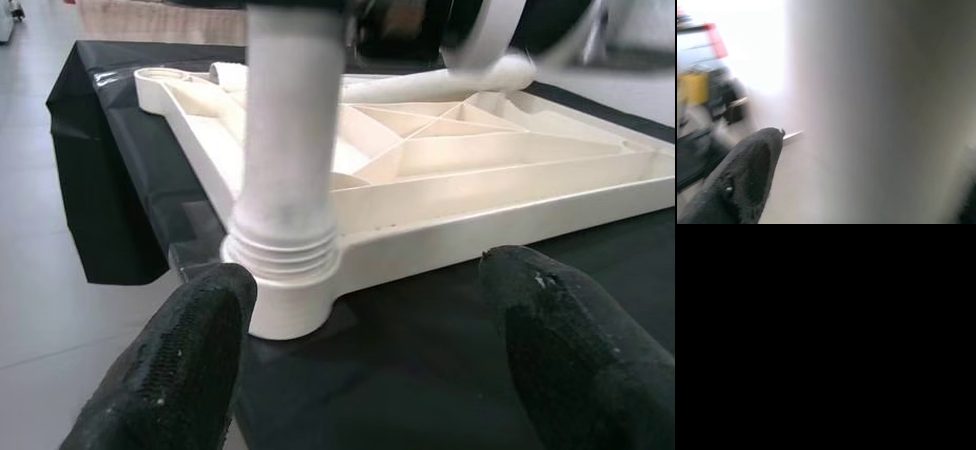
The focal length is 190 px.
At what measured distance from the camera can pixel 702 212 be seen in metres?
0.066

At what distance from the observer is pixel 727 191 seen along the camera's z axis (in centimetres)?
6.4

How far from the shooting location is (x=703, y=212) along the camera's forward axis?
0.215 ft

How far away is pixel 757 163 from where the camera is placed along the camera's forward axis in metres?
0.071

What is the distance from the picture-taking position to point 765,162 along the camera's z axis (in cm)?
7.2

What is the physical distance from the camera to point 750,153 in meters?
0.071

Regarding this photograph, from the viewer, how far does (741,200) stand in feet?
0.211

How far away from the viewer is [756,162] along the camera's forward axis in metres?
0.071

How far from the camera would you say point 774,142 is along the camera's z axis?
8.2 centimetres
